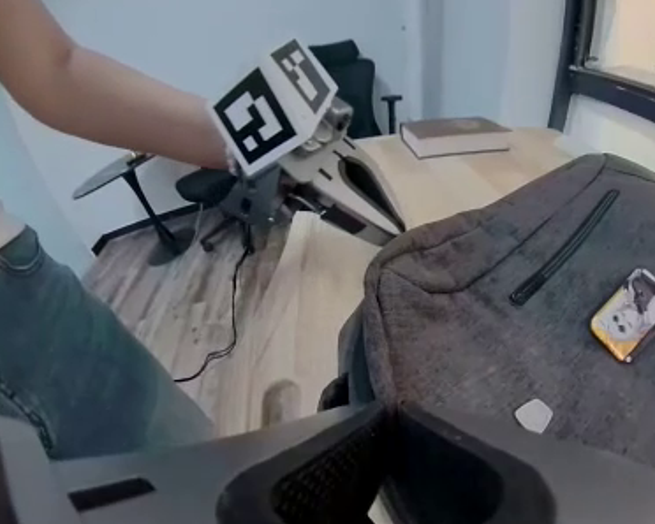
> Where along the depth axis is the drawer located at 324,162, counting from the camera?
I can't see the drawer here.
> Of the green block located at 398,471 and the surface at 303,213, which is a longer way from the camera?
I'd need a view that shows the green block, and this one doesn't.
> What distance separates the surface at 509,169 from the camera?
16.3 inches
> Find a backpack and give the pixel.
594,292
